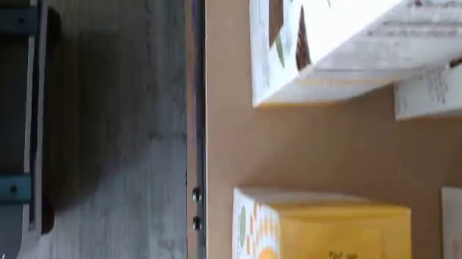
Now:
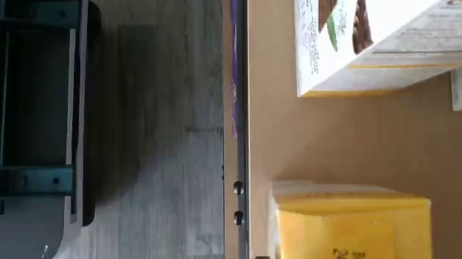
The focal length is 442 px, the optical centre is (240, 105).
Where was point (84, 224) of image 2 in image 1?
[43, 232]
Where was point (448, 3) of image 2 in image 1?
[368, 33]
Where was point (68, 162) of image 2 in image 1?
[26, 171]
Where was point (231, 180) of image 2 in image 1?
[191, 186]
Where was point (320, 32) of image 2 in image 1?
[270, 48]
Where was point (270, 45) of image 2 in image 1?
[227, 58]
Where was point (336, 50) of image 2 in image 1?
[283, 66]
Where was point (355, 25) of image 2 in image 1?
[298, 46]
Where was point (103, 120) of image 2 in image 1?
[63, 126]
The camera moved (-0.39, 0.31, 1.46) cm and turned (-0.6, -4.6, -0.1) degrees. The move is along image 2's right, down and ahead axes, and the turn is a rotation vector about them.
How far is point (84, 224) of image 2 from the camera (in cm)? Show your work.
In image 1: (43, 232)
Lens distortion: small
Corrected for the turn = (43, 232) rotated by (0.6, 4.6, 0.1) degrees = (84, 223)
Shift in y = 223 - 224 = -1 px, too small to triangulate
Depth by eye: about 82.8 cm
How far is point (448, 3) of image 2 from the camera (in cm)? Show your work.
In image 1: (368, 33)
Lens distortion: small
Corrected for the turn = (368, 33) rotated by (0.6, 4.6, 0.1) degrees = (408, 26)
Shift in x = 408 - 448 = -40 px
Pixels from centre = 408 - 240 = 168 px
Depth = (focal length * move right - pixels from centre * move ahead) / shift = (442 * (-0.39) - 168 * 1.46) / (-40) = (-172.38 - 245.28) / (-40) = -417.66 / (-40) = 10.4 cm
